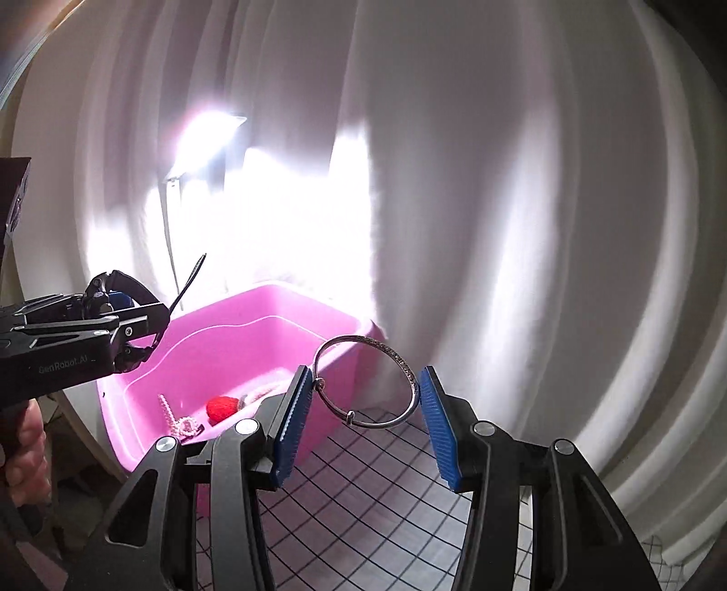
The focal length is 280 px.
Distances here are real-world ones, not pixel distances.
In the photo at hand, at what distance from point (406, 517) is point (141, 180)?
2.545ft

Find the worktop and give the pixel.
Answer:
(364, 478)

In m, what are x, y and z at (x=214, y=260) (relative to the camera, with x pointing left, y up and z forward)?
(0.372, 0.124, 0.616)

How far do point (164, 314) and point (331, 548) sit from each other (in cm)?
32.4

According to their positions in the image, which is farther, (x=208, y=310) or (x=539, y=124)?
(x=208, y=310)

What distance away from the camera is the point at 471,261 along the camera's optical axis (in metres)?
0.34

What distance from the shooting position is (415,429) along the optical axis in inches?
17.49

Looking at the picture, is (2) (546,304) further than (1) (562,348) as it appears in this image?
No

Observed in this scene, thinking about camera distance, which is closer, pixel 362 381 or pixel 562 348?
pixel 562 348

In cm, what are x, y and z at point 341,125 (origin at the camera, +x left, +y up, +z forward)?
(3.0, 23.5, 30.0)

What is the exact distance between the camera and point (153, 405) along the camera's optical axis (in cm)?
33.7

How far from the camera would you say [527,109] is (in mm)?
183

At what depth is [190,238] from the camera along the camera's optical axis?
21.17 inches

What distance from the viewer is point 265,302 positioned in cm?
49.1

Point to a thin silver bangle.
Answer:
(364, 382)

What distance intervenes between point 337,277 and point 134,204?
501mm

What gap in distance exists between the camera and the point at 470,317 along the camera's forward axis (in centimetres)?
35.6

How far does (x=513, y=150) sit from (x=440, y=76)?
0.397 feet

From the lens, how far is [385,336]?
15.42 inches
